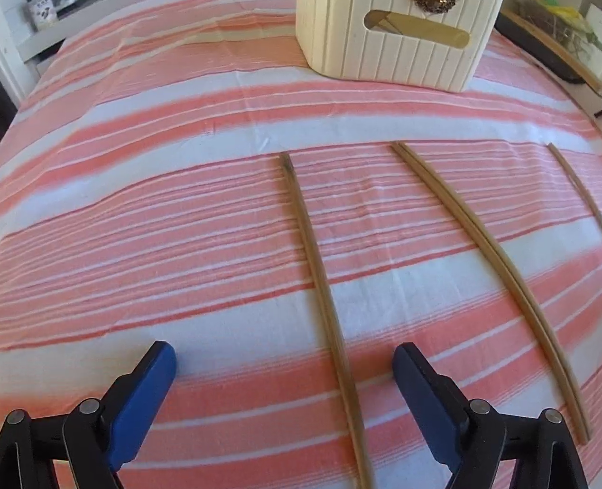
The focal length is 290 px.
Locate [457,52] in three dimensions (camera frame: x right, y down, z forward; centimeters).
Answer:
(13.2, -16.2, 18.0)

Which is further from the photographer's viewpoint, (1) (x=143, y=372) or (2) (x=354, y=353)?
(2) (x=354, y=353)

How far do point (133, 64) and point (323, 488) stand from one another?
361 mm

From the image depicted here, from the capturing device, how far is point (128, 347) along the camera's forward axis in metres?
0.10

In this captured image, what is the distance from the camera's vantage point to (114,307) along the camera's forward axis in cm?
11.2

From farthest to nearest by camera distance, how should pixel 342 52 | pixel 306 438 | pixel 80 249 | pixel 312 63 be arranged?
pixel 312 63 → pixel 342 52 → pixel 80 249 → pixel 306 438

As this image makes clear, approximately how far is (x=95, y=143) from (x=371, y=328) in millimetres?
211

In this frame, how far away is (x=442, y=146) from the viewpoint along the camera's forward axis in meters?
0.18

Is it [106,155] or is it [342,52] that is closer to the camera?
[106,155]

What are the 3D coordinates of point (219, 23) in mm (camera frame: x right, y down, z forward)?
(-91, -266, 266)

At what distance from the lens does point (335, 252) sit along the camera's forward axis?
0.13m

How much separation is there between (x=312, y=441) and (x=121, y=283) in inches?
4.29

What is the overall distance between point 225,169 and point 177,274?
0.209 ft

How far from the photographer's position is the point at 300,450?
0.297 ft

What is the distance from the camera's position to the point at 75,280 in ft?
0.38

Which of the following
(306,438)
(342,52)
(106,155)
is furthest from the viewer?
(342,52)

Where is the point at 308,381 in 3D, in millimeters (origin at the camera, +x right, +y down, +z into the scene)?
(3, 53, 104)

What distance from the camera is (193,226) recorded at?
0.440 feet

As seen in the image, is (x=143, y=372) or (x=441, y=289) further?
(x=441, y=289)

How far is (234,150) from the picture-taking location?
159 mm

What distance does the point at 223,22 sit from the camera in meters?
0.27

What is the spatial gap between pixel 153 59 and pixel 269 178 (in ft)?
0.69

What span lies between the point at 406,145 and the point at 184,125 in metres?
0.14
